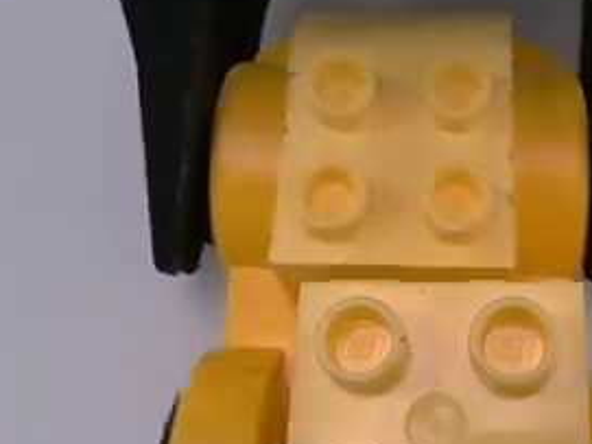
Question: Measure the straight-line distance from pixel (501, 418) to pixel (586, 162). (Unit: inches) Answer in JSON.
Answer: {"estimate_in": 1.5}

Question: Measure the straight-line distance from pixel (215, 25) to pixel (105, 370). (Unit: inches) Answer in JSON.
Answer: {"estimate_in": 2.5}

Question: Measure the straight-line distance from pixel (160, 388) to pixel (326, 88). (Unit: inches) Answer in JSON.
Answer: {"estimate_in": 2.4}

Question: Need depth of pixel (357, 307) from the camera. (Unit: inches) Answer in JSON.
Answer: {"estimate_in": 4.0}

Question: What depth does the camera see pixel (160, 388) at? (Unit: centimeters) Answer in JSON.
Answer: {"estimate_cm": 14.8}

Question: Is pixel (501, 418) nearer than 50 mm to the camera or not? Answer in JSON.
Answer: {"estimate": false}

